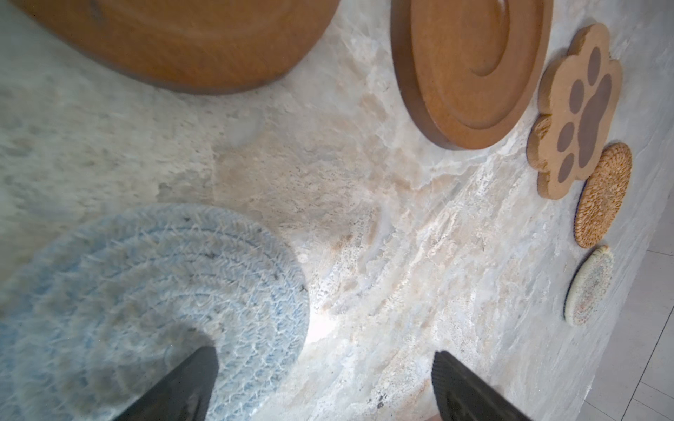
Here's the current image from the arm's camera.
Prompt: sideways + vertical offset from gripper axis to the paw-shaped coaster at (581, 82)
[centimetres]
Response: 19.7 centimetres right; 9.7 centimetres up.

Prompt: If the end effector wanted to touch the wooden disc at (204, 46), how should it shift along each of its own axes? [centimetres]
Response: 3.6 centimetres left; 10.1 centimetres up; 2.6 centimetres forward.

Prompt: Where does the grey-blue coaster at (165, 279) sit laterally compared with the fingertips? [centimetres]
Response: 5.7 centimetres left.

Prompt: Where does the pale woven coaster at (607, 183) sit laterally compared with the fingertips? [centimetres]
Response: 30.9 centimetres right.

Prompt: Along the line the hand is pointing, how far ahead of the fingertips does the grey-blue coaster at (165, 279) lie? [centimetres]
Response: Roughly 0.7 centimetres.

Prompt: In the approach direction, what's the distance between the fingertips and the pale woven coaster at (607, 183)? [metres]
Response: Roughly 0.183 metres.

